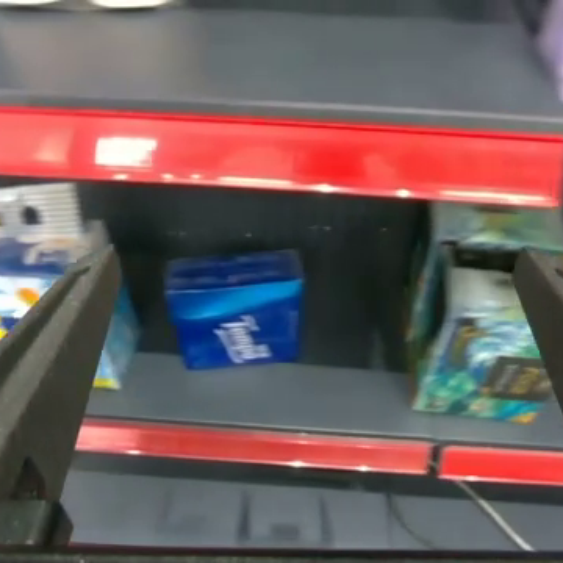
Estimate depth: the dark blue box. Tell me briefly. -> Roughly 0.555 m.
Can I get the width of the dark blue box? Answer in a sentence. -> It's about 0.143 m across.
